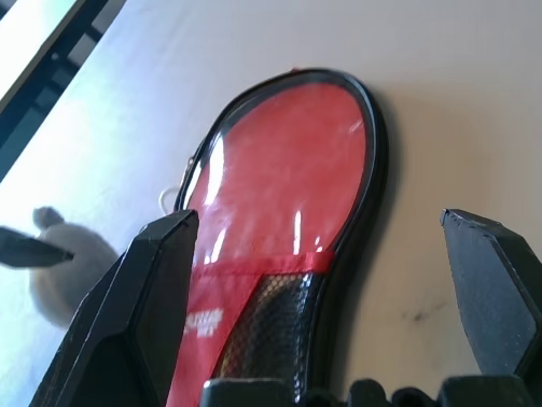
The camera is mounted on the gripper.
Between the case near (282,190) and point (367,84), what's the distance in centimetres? 10.1
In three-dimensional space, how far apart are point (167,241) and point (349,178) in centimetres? 17.2
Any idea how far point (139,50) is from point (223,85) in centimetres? 29.6
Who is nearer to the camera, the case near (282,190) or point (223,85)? case near (282,190)
